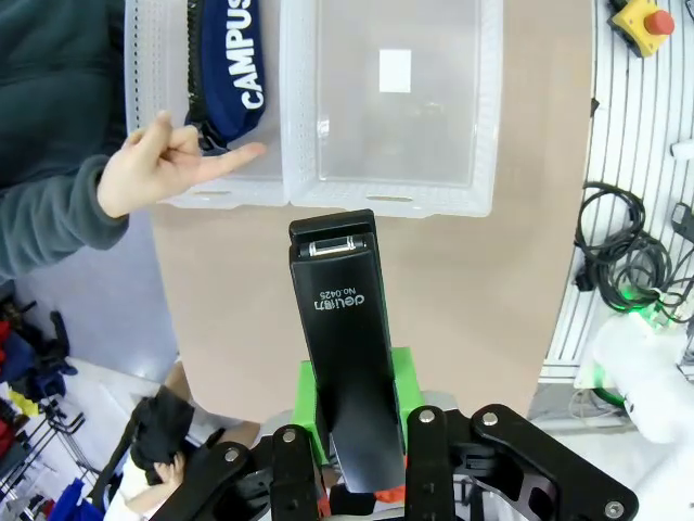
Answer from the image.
1. need width of the black stapler @ (x=344, y=338)
1.1 inches.
2. I want to know how far the black stapler @ (x=344, y=338) is from the camera.
5.2 inches.
